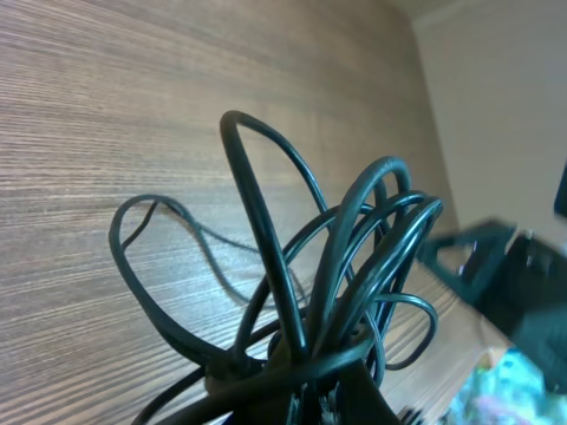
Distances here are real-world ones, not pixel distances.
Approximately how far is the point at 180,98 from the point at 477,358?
30.51 inches

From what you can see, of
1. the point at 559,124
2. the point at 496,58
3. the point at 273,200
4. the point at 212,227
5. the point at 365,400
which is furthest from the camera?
the point at 496,58

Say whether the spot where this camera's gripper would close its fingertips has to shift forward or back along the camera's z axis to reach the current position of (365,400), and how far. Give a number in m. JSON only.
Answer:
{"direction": "back", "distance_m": 0.035}

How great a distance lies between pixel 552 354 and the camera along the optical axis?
17.5cm

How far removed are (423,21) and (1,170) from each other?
0.889m

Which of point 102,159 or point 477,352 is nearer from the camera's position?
point 102,159

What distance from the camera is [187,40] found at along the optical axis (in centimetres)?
38.3

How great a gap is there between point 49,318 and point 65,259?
0.039 m

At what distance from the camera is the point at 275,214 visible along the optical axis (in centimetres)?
42.6

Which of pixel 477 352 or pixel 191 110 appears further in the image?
pixel 477 352

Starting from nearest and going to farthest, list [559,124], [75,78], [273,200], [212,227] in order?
[75,78] < [212,227] < [273,200] < [559,124]

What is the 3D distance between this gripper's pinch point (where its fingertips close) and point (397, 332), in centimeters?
51.5

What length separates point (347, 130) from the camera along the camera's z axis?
567 millimetres

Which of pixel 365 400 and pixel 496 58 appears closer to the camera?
pixel 365 400

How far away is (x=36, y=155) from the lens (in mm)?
272

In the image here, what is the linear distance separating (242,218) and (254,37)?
0.224 meters

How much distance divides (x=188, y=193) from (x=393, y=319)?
1.215 feet

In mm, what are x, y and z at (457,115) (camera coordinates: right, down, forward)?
(391, -219, 824)

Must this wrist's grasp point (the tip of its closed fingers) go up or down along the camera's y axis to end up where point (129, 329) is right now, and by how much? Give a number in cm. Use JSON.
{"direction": "down", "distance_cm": 5.2}

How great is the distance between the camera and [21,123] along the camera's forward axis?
0.885 ft

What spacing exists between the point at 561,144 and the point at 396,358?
535 millimetres

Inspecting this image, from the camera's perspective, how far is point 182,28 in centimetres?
38.1

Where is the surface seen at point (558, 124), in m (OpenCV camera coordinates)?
(0.537, -0.173, 0.697)

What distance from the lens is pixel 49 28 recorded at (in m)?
0.294

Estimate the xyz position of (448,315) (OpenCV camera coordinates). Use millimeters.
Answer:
(315, 198, 704)

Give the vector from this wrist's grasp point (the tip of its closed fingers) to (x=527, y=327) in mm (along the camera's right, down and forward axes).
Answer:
(112, 23, 82)

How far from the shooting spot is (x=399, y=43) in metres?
0.782
